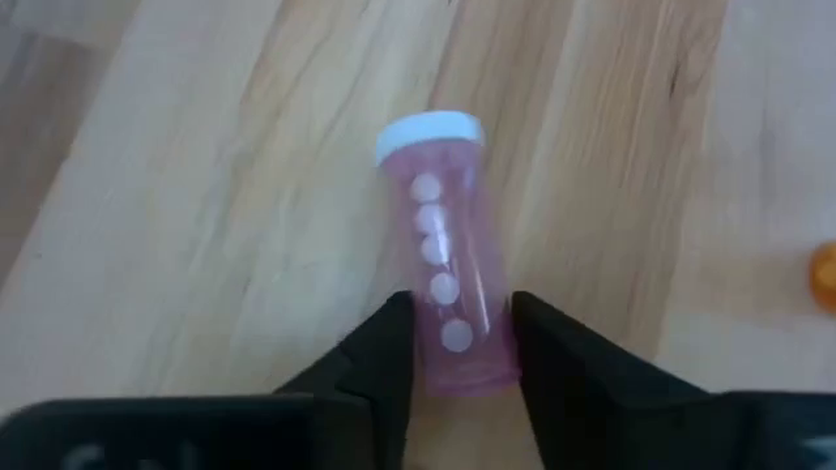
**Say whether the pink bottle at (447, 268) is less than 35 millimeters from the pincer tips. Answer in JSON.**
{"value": true}

